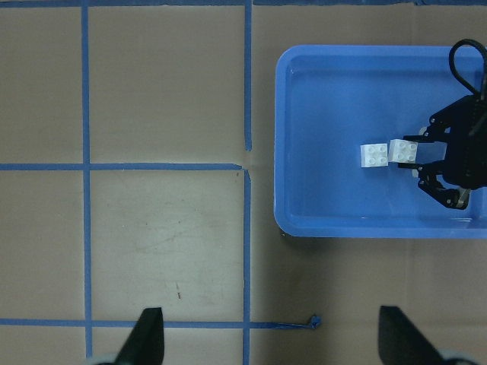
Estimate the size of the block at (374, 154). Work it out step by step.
Actual size ≈ 3.6 cm
Edges: (361, 156), (386, 154)
Size in pixels = √((386 − 361)² + (156 − 154)²) = 25 px
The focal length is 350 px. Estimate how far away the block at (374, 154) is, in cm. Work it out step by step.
Distance = focal length × actual size ÷ size in pixels = 350 × 3.6 ÷ 25 = 50.4 cm
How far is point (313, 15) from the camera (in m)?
0.513
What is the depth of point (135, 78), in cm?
52.4
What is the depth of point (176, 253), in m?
0.535
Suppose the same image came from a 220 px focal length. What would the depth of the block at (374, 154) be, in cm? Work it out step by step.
Distance = focal length × actual size ÷ size in pixels = 220 × 3.6 ÷ 25 = 31.7 cm
